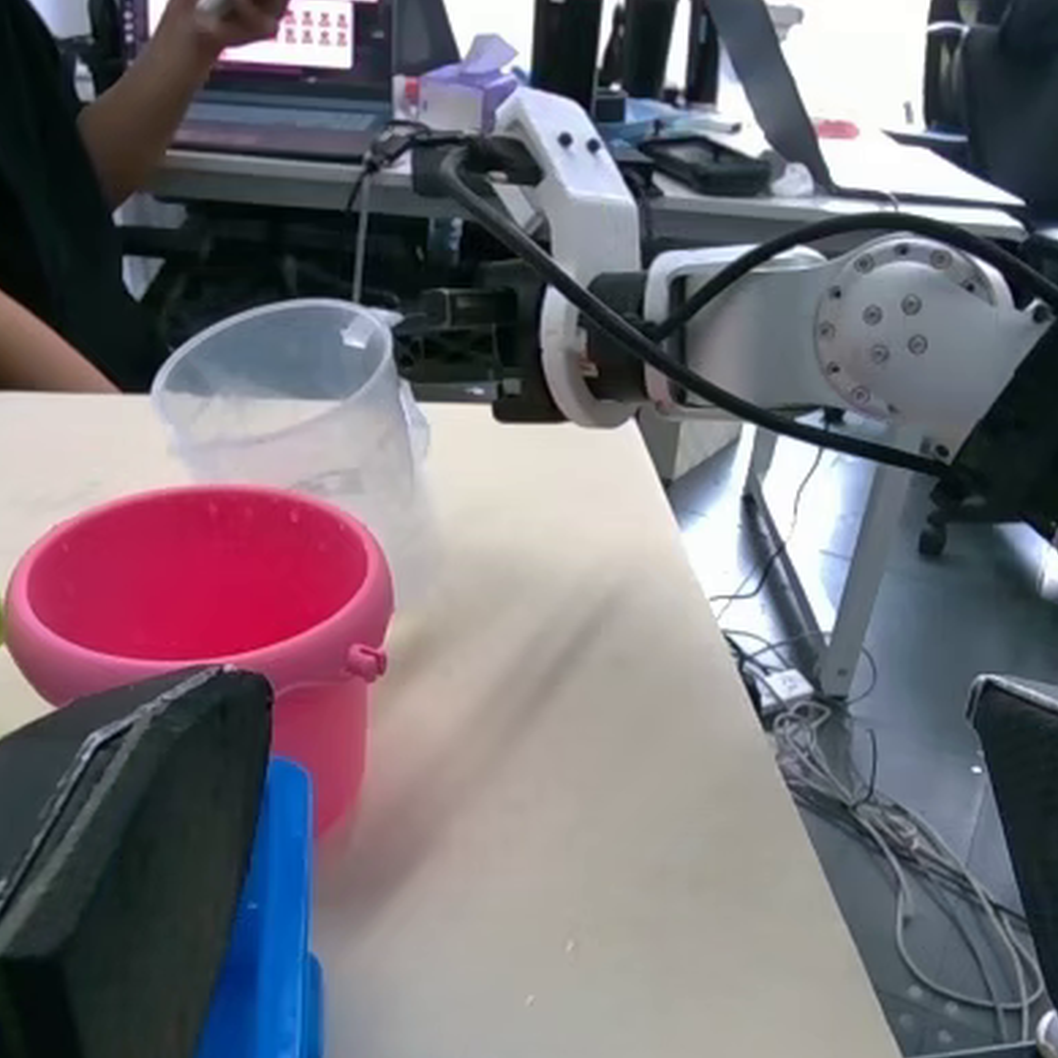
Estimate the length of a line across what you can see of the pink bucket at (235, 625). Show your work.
Real size ≈ 11.2 cm
Endpoints: (48, 534), (366, 689)
Size in pixels = √((366 − 48)² + (689 − 534)²) = 354 px
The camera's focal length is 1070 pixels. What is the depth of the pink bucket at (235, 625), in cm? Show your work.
Depth = focal length × real size ÷ size in pixels = 1070 × 11.2 ÷ 354 = 33.9 cm
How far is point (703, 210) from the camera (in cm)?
105.0
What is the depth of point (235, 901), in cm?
8.7
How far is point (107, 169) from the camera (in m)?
1.010
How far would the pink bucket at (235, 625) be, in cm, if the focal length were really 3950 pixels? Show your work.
Depth = focal length × real size ÷ size in pixels = 3950 × 11.2 ÷ 354 = 125.0 cm
